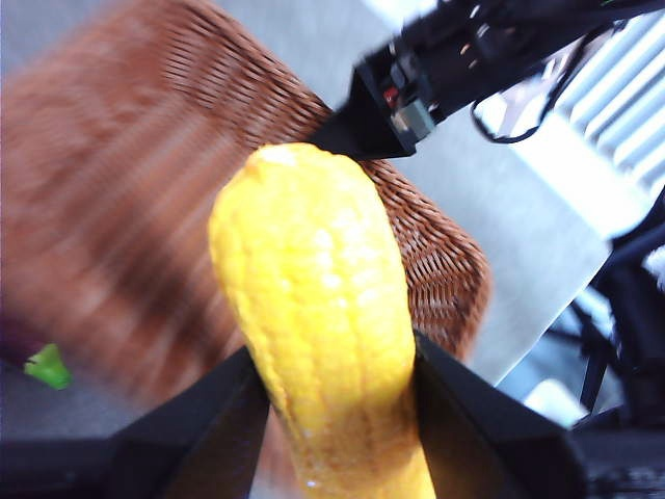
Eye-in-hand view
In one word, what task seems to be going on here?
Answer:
Sorting
Which is closer to where the photo was taken from, the surface at <345, 462> or the surface at <296, 226>?
Answer:
the surface at <296, 226>
What's the distance to the yellow vegetable at <316, 313> from the camera position?
Answer:
11.8 cm
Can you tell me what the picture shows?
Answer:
A yellow ear of corn is held up close to the camera by dark gripper jaws, with a brown woven basket behind it and another black device nearby.
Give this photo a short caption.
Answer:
Gripper holding yellow corn over a basket
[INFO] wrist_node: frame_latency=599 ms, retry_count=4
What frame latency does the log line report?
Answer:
The log line reports a frame latency of 599 ms.
